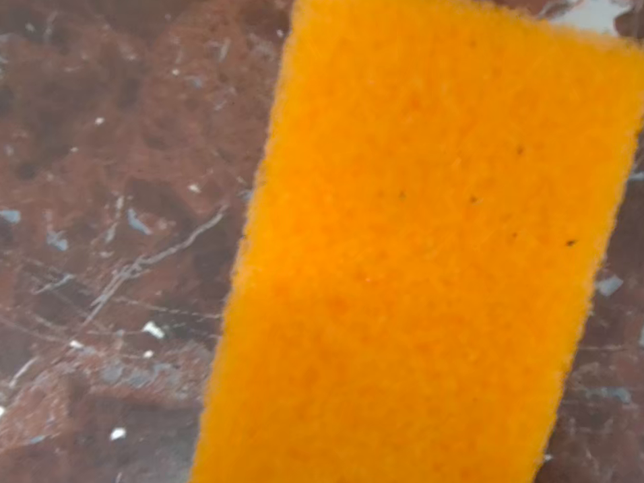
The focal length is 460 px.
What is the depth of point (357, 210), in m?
0.091
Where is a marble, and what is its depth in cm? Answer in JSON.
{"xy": [17, 51], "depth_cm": 11.0}
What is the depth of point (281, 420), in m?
0.093
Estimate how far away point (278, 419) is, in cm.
9.3
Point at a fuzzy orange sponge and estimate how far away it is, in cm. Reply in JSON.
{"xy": [457, 118], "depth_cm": 8.9}
